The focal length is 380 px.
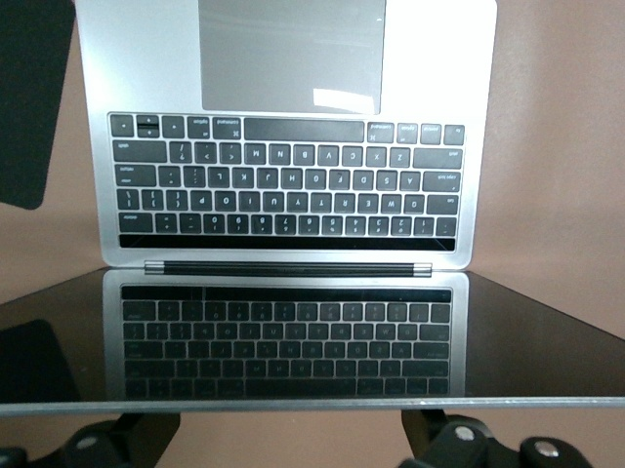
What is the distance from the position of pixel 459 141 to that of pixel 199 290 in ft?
0.750

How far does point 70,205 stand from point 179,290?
120 millimetres

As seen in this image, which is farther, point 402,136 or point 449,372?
point 402,136

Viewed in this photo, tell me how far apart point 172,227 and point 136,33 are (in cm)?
14.3

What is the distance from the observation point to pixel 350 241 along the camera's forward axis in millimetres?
310

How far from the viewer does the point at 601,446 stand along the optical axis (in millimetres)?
369

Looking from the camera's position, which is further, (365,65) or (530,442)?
(365,65)

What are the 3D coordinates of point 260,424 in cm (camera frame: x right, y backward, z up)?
(-5.1, -34.5, -17.1)

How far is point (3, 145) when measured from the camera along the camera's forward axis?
0.935ft

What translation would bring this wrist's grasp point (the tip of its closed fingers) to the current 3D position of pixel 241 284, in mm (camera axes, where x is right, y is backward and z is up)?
(-45, -120, 28)

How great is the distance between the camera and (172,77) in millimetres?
276

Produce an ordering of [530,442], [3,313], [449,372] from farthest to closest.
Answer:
[3,313]
[449,372]
[530,442]

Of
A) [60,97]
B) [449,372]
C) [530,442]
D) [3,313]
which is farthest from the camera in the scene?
[60,97]

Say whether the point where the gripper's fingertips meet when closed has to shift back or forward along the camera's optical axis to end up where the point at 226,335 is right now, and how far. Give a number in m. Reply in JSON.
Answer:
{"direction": "forward", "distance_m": 0.028}

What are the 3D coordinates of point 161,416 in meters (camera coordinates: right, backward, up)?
(-0.055, -0.134, -0.064)

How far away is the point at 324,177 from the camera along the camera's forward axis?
298 mm

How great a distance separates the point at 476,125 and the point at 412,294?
0.146 m

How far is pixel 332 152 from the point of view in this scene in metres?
0.294

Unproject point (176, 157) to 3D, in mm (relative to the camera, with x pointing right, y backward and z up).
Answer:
(-106, -288, 62)

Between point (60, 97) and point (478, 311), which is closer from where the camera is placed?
point (478, 311)

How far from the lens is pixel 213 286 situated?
27.7cm

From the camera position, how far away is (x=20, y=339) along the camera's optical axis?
17.5 centimetres

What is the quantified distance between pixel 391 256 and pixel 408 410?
0.627 feet

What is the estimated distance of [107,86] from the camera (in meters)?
0.275

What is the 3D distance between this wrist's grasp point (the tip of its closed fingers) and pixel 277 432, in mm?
219

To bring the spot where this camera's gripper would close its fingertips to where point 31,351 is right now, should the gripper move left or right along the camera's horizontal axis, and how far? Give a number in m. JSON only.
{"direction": "left", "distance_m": 0.113}

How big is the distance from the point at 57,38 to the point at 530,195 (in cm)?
38.6
